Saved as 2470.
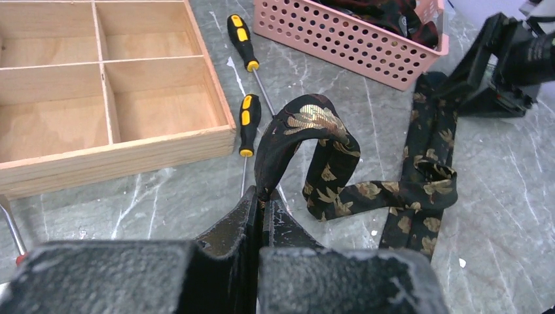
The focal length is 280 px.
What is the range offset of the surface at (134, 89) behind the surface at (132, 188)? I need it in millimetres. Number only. 54
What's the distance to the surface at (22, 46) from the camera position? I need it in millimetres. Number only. 334
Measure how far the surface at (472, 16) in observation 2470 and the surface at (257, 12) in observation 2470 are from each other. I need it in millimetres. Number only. 603
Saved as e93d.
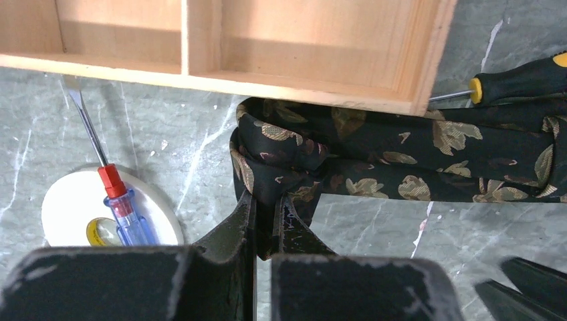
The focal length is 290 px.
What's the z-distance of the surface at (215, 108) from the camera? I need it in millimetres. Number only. 194
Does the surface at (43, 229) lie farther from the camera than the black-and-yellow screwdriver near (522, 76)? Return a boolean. True
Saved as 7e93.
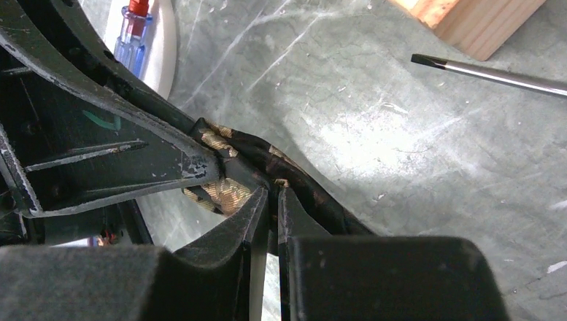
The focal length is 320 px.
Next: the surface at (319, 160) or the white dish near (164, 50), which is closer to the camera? surface at (319, 160)
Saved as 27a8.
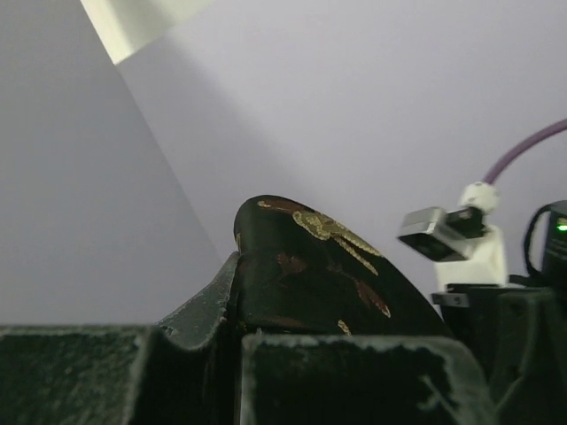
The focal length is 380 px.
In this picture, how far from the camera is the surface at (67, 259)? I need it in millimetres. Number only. 629
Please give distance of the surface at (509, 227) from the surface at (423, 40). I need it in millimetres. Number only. 328
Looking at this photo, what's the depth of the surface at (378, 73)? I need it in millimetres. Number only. 622
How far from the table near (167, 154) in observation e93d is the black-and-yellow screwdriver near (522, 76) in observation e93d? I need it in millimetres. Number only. 222
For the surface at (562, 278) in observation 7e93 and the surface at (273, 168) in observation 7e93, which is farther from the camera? surface at (273, 168) in observation 7e93
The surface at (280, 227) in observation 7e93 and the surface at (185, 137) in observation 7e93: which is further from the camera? surface at (185, 137) in observation 7e93
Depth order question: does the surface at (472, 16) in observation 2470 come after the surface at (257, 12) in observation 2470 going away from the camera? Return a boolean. True
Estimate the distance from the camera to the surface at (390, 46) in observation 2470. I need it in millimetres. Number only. 399
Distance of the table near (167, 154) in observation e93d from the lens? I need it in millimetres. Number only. 211
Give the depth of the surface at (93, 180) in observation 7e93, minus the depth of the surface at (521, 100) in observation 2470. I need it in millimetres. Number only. -211
